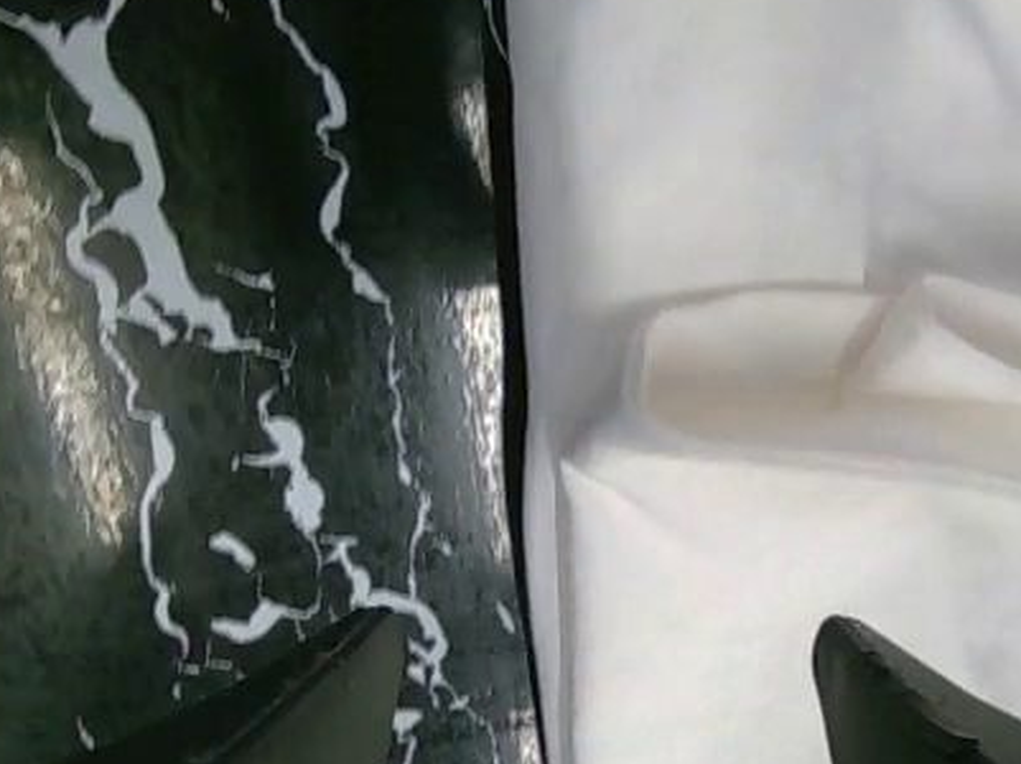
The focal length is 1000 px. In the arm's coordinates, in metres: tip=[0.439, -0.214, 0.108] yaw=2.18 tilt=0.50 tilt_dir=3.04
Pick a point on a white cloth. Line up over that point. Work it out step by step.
White cloth: at (935, 187)
Spot straight below the gripper: (476, 403)
Offset right in the picture ~ 0.106 m
Offset up in the picture ~ 0.045 m
Picture right, in the arm's axes = (cos(yaw), sin(yaw)) = (cos(2.18), sin(2.18)) = (-0.572, 0.820)
Picture up, in the arm's axes = (-sin(yaw), cos(yaw)) = (-0.820, -0.572)
Move = offset right * picture right + offset up * picture up = 0.106 * (-0.572, 0.820) + 0.045 * (-0.820, -0.572) = (-0.098, 0.061) m
New position = tip + move = (0.439, -0.214) + (-0.098, 0.061) = (0.341, -0.153) m
Length of the move = sqrt((-0.098)**2 + 0.061**2) = 0.115 m
Lined up before moving (within 0.02 m)? 0.115 >= 0.02, so no
